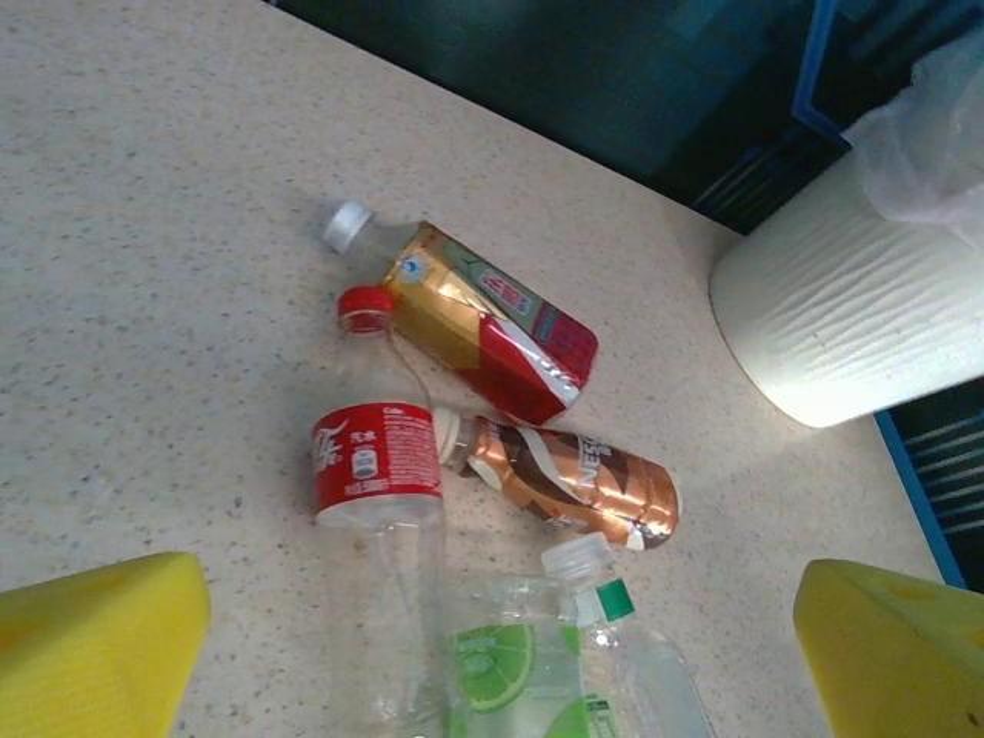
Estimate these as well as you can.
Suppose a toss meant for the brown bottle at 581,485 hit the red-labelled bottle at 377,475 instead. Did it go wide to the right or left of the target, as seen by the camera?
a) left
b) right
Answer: a) left
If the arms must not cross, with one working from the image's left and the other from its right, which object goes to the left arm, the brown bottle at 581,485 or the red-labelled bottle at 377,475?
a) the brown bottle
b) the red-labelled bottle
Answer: b) the red-labelled bottle
